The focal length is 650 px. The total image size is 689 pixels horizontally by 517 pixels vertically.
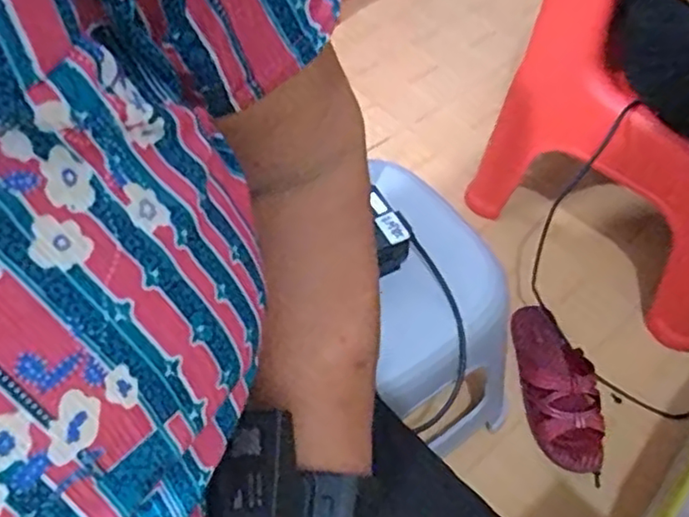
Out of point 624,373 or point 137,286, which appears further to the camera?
point 624,373

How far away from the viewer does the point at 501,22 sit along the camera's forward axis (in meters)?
1.350

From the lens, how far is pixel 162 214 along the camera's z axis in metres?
0.179

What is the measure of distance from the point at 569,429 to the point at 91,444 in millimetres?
765

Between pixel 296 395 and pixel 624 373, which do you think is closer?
pixel 296 395

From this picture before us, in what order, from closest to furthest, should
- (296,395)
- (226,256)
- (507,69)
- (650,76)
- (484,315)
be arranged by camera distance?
1. (226,256)
2. (296,395)
3. (484,315)
4. (650,76)
5. (507,69)

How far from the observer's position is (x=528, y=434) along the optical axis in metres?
0.840

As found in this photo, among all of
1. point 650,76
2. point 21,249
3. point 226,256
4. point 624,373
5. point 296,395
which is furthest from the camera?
point 624,373

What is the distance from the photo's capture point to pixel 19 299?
0.501ft

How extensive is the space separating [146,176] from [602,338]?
3.199 feet

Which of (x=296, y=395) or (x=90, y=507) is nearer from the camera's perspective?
(x=90, y=507)

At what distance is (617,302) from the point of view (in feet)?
3.273

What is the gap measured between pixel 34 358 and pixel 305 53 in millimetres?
138

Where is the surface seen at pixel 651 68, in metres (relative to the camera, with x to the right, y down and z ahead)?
(0.371, -0.229, 0.765)

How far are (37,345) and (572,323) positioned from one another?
1002 mm

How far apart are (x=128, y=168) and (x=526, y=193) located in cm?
98.7

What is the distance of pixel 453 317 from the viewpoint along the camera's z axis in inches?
23.70

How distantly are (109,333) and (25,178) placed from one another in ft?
0.140

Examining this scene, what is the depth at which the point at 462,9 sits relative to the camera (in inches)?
55.53

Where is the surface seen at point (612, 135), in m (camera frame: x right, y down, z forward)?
(0.331, -0.152, 0.785)

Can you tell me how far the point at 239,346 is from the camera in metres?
0.212

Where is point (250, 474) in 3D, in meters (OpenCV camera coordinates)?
(-0.035, 0.081, 0.243)

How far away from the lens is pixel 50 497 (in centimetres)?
16.2
